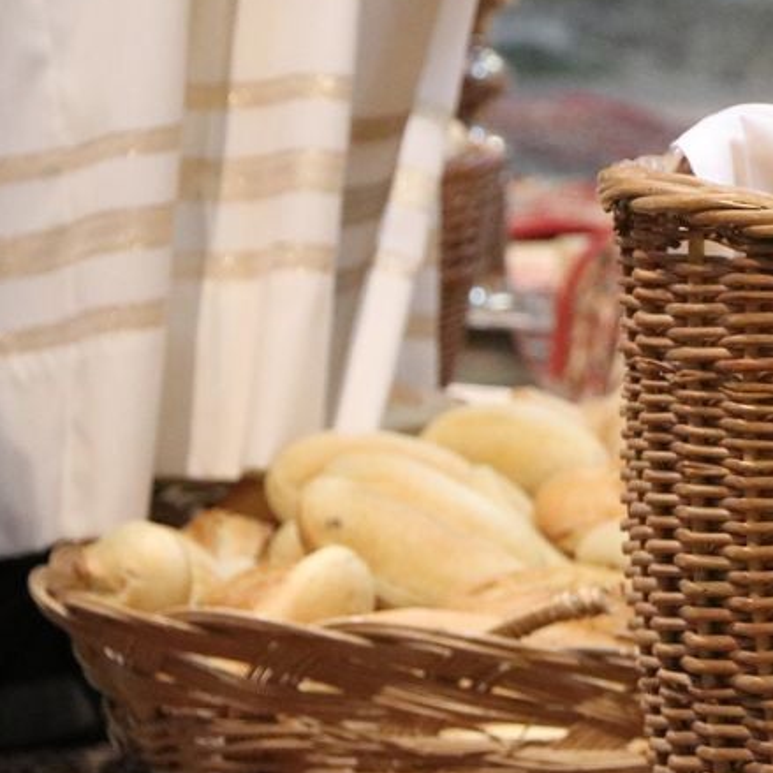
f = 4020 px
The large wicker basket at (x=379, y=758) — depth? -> Around 1.89 m
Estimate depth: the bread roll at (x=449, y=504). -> Around 2.05 m
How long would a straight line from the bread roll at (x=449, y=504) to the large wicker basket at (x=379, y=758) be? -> Around 0.20 m
